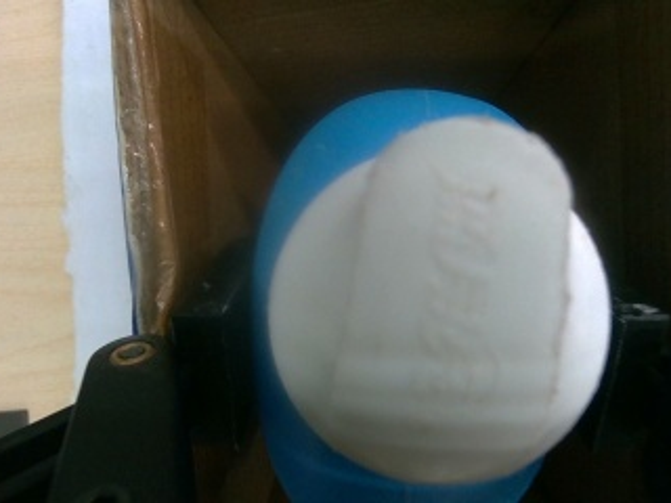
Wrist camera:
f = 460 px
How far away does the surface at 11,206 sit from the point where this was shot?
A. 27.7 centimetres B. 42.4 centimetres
A

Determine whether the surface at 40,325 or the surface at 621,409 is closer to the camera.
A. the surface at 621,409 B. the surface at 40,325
A

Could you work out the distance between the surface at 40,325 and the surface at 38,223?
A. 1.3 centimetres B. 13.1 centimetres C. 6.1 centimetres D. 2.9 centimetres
C

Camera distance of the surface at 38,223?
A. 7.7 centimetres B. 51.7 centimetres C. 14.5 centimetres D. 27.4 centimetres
D

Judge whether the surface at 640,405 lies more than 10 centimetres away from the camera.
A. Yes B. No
B

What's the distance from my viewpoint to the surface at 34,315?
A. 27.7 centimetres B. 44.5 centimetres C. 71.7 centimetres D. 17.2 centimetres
A

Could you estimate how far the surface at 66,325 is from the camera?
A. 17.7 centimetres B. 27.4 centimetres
B

